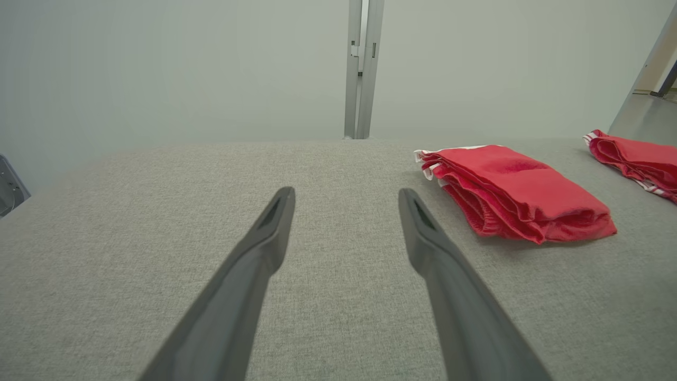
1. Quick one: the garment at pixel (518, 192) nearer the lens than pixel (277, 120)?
Yes
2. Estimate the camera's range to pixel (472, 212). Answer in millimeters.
266
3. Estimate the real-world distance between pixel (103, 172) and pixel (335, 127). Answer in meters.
0.56
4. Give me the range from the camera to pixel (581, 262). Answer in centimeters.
24
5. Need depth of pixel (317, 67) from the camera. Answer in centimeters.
69
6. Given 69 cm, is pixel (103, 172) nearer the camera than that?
Yes
